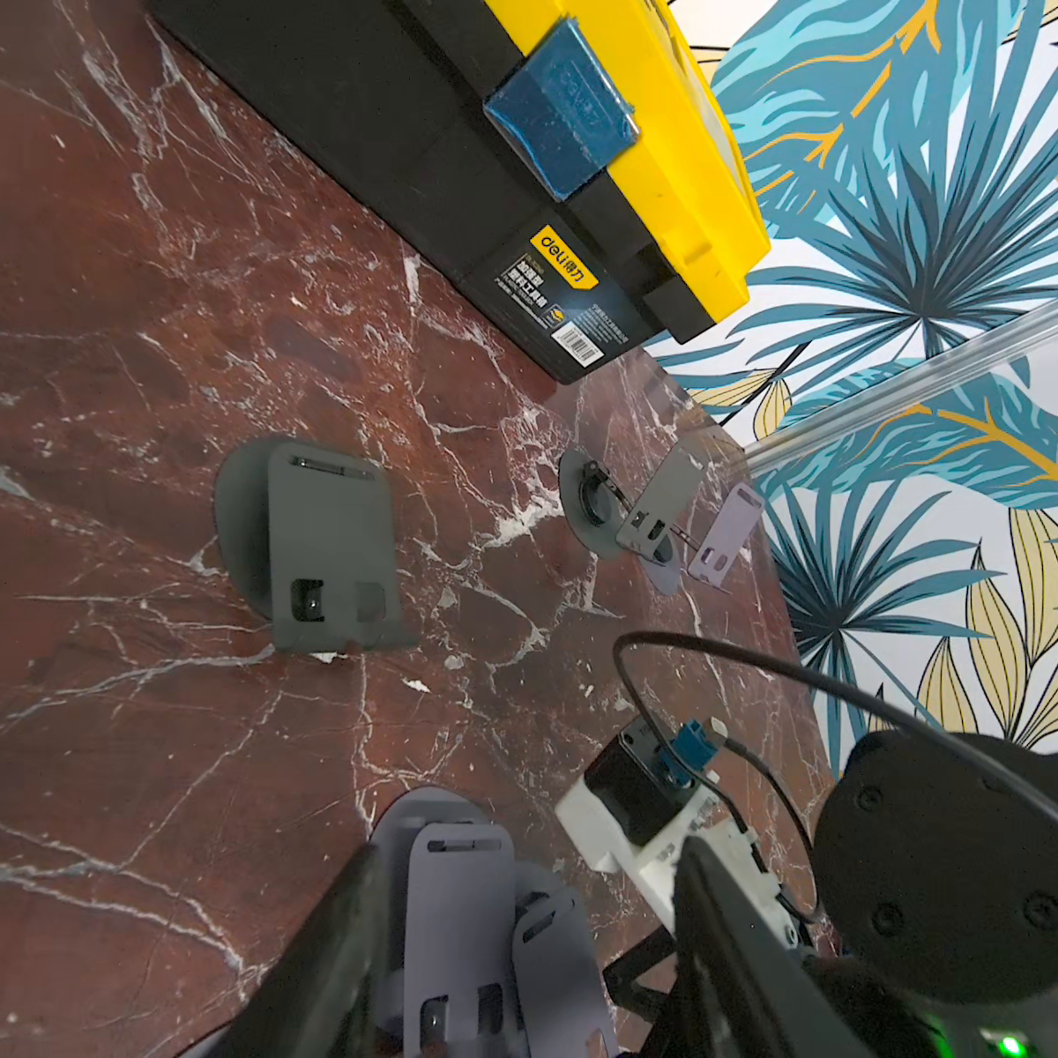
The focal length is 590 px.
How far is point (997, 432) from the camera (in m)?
0.748
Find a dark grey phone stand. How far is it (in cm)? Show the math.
Position in the image: (299, 497)
Opposite edges: (290, 437), (327, 651)
Apparent size = √((327 − 290)² + (651 − 437)²) = 217 px
Physical size ≈ 8.4 cm
Distance = focal length × physical size / apparent size = 590 × 8.4 / 217 = 22.8 cm
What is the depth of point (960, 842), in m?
0.130
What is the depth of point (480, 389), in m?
0.403
